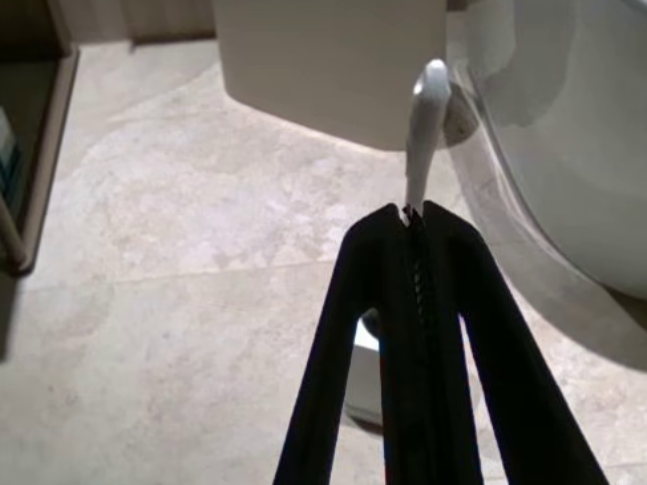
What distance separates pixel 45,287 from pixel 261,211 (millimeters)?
About 285 millimeters apart.
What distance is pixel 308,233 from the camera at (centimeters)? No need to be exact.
Approximately 110 centimeters.
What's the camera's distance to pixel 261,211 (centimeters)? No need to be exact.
About 114 centimeters.
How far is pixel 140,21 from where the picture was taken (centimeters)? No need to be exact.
The depth is 140 centimeters.
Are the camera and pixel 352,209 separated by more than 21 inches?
yep
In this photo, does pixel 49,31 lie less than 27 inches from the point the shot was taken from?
nope
